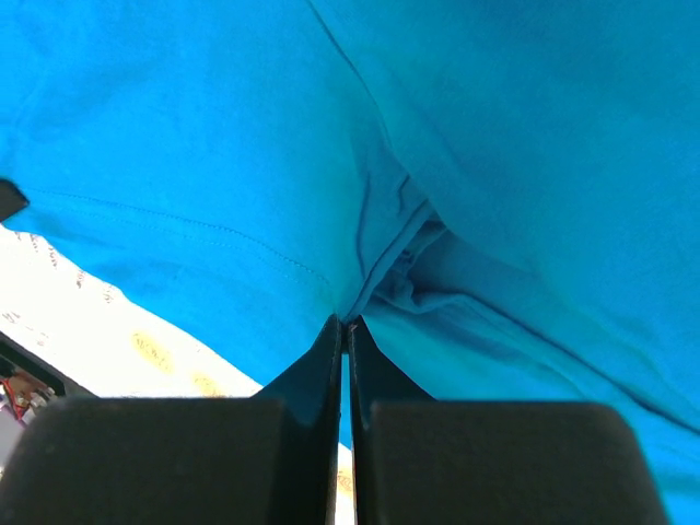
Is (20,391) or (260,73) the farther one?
(20,391)

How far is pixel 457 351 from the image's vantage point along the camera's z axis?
153 mm

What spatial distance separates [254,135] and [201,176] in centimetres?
3.0

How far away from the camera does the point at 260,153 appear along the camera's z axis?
13.9 cm

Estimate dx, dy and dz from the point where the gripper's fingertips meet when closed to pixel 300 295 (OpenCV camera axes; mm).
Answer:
(-18, -8, 18)

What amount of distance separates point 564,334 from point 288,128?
10.8 centimetres

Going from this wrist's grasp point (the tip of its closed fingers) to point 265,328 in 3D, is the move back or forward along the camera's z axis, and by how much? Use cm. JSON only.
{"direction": "forward", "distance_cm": 4.7}

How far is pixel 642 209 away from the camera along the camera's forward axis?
104mm

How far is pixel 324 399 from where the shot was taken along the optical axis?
7.7 cm

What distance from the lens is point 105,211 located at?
0.593ft

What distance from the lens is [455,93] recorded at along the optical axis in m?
0.107

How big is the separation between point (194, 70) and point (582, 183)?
0.382 feet

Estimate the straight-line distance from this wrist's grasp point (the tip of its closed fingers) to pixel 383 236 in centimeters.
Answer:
3.4

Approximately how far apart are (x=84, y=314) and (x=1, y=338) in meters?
0.162

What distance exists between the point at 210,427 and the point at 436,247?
114 mm

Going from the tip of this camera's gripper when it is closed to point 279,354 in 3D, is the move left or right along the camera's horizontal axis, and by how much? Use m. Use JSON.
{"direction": "left", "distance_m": 0.032}

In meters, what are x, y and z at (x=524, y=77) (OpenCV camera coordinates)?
(0.040, -0.044, 0.098)

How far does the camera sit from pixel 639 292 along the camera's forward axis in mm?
115

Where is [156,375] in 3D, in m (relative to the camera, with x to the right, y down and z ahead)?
(-0.126, 0.071, 0.279)

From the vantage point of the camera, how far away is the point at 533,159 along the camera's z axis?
0.108 meters

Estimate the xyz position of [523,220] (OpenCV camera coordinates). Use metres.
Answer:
(0.047, -0.013, 0.117)

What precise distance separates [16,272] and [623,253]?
337 millimetres

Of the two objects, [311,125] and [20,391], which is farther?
[20,391]

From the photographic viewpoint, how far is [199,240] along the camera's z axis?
171mm

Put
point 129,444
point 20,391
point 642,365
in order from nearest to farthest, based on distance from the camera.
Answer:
point 129,444, point 642,365, point 20,391

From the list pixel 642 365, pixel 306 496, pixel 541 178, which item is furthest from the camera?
pixel 642 365
